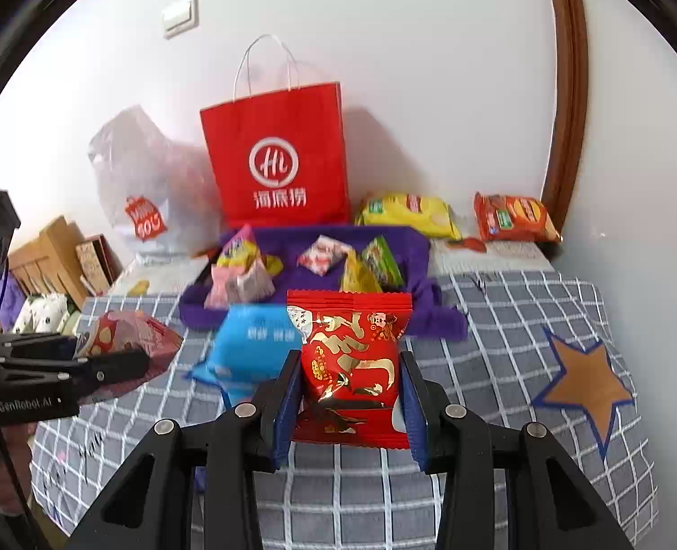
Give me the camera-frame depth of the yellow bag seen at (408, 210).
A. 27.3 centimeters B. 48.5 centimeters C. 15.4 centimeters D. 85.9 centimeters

B

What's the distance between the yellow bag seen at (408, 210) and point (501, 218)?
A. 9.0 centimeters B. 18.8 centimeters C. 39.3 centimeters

B

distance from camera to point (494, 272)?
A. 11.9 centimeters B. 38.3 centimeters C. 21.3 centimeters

B

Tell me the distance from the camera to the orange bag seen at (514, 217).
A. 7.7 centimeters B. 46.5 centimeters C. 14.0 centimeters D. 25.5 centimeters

B

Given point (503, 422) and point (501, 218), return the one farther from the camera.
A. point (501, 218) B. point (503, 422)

A

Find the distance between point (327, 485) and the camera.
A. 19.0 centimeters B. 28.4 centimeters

A

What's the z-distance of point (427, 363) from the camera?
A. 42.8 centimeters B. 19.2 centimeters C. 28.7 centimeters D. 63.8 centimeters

C

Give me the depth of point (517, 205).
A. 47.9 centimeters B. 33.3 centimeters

A

